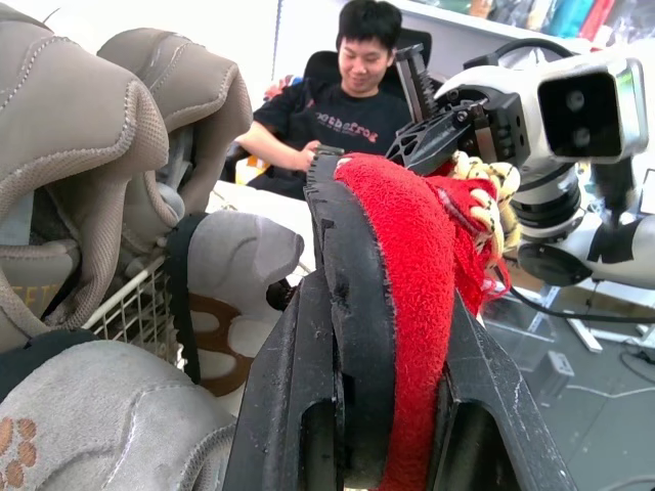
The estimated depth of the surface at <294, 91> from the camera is 49.7 inches.
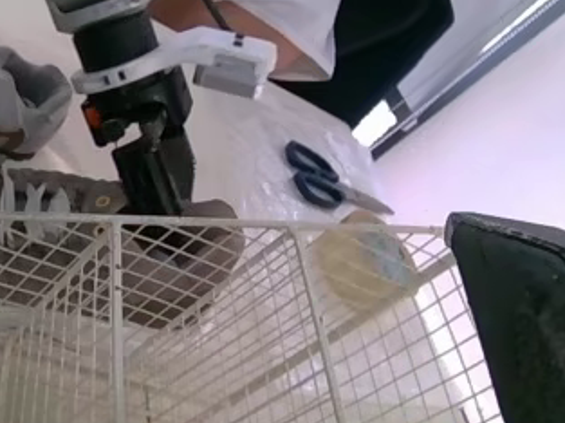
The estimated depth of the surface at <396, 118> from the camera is 45.9 inches.
